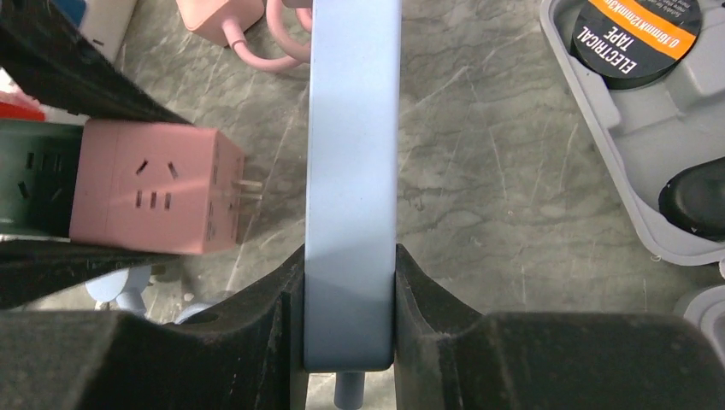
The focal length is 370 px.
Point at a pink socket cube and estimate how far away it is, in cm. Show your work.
Position in the image: (159, 170)
Endpoints: (151, 251), (163, 124)
Apparent size = sqrt((163 - 151)**2 + (251 - 124)**2) = 128 px
Actual size ~ 5.9 cm
Depth = focal length * actual size / apparent size = 370 * 5.9 / 128 = 17.1 cm
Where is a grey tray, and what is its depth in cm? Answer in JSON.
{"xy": [656, 124], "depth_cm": 14.9}
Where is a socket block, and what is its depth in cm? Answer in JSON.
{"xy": [38, 144], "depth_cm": 16.5}
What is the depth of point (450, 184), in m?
0.18
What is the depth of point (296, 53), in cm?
19.4
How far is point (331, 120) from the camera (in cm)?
10.9
